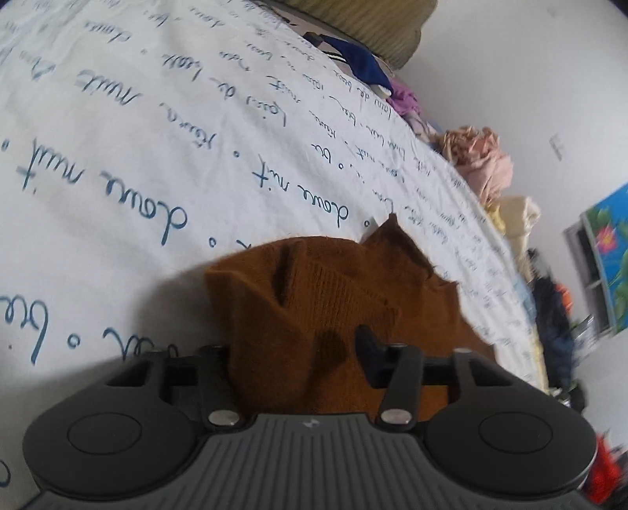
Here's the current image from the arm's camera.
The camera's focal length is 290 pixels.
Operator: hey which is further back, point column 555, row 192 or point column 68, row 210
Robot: The more distant is point column 555, row 192.
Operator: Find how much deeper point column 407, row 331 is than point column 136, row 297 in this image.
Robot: Something like 4.8 inches.
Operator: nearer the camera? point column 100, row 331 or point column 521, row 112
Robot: It looks like point column 100, row 331 is nearer.
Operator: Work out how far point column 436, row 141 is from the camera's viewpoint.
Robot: I'd say 43.2 inches.
